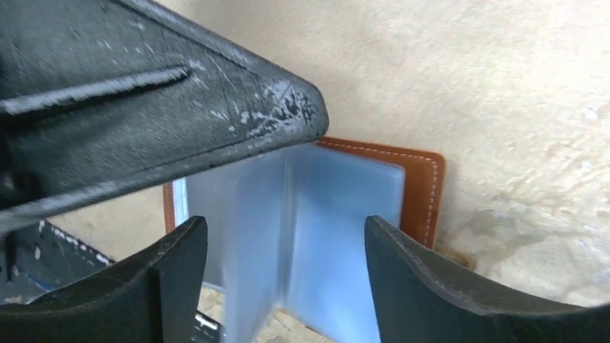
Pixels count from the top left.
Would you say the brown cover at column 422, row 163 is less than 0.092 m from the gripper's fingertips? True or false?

True.

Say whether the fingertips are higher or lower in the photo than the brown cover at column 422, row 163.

Lower.

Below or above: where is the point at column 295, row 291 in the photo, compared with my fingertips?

Below.

